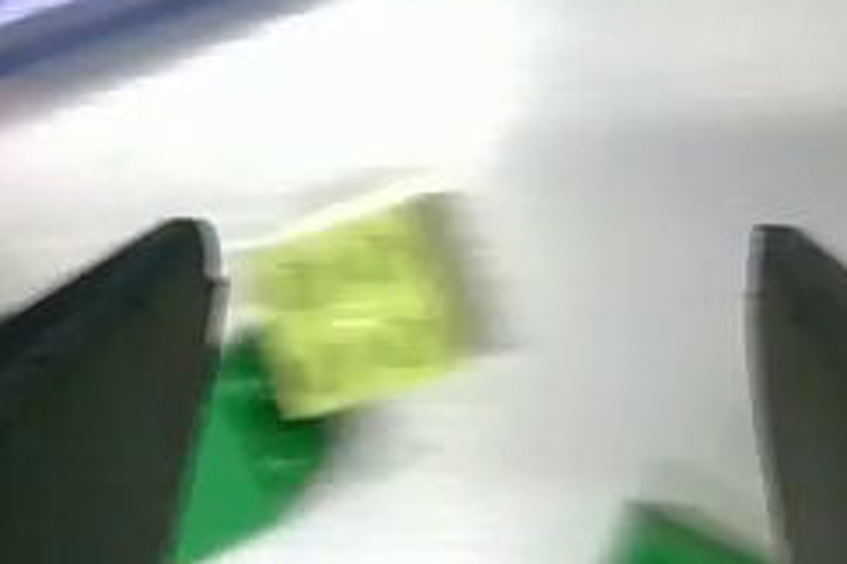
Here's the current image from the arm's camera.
Q1. How broad is the square lime brick at pixel (x=365, y=299)?
A1. Close to 1.5 in.

Q2. From this vantage point, how far off is the square lime brick at pixel (x=365, y=299)?
A2. Looks like 9.6 in.

